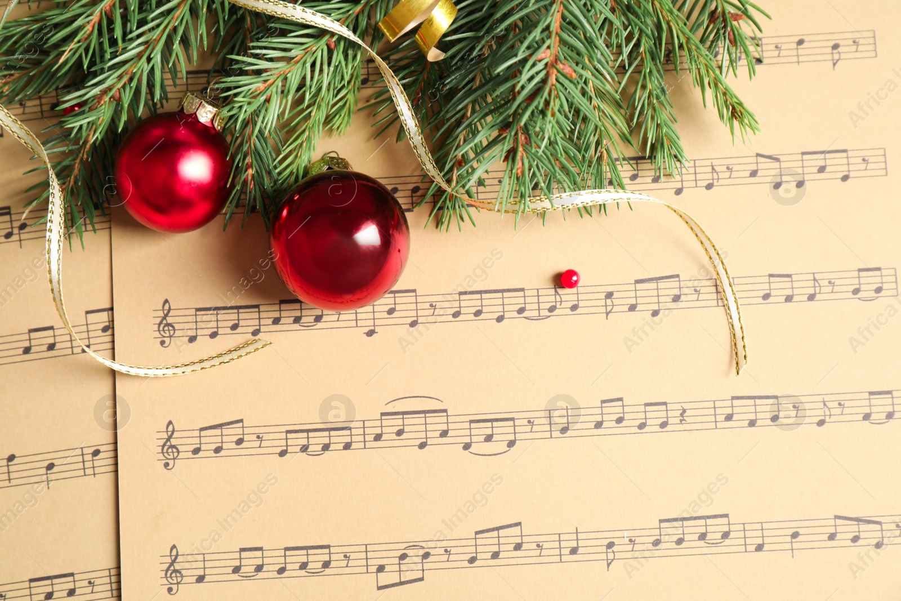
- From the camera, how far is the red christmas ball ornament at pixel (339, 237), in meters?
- 0.191 m
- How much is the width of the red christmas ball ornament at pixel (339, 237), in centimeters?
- 4.0 cm
